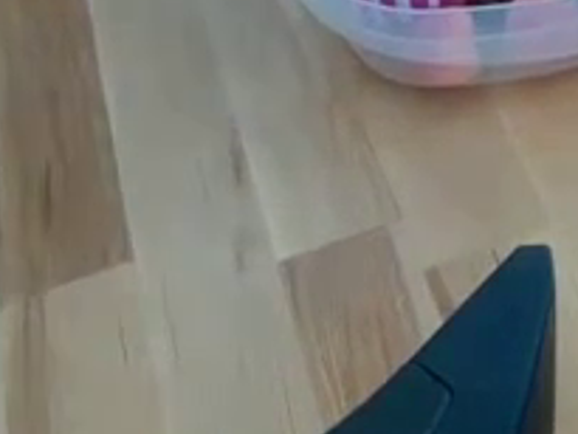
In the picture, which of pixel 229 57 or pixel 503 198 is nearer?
pixel 503 198

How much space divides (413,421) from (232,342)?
0.24m

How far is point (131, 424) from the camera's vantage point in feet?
0.98

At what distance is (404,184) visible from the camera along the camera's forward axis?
0.32 metres

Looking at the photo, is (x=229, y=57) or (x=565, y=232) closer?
(x=565, y=232)

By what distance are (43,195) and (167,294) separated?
0.210 ft

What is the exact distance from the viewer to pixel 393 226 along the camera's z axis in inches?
12.41

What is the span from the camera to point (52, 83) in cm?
38.0

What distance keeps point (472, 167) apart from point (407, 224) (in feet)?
0.10

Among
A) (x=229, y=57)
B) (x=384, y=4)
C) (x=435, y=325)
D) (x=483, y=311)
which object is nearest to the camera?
(x=483, y=311)

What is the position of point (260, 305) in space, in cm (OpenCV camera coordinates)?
(-0.7, 2.8, 31.0)

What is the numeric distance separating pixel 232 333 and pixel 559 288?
10.5cm

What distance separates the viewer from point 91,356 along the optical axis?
0.31 meters

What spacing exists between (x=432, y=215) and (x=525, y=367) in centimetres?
24.2

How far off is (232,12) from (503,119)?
4.83 inches

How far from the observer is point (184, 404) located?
299mm

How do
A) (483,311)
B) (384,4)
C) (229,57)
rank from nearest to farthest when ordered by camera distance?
(483,311) → (384,4) → (229,57)

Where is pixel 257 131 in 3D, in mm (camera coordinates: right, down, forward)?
(-10, -32, 348)

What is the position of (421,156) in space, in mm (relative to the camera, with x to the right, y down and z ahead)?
(48, -21, 327)

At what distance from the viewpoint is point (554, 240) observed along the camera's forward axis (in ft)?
0.98

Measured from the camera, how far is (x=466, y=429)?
65mm

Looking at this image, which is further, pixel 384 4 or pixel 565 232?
pixel 384 4

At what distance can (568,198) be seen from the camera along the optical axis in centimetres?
30.5
